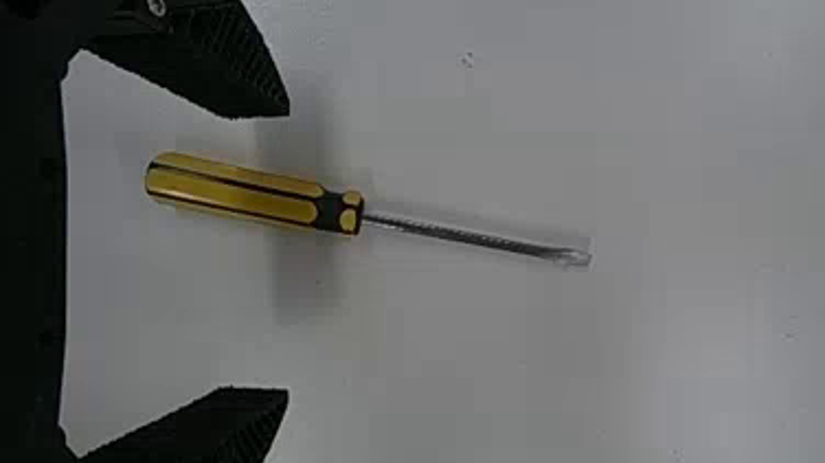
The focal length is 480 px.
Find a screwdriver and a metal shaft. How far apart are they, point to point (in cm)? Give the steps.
Screwdriver: at (196, 183), depth ≈ 17.4 cm
Metal shaft: at (569, 257), depth ≈ 21.7 cm
Offset across the image ≈ 14.9 cm
Depth offset = 21.7 - 17.4 = 4.3 cm
Straight-line distance = √(offset across the image² + depth offset²) = √(14.9² + 4.3²) = 15.5 cm
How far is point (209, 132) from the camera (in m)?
0.189
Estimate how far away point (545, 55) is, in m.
0.204
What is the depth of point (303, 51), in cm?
18.9
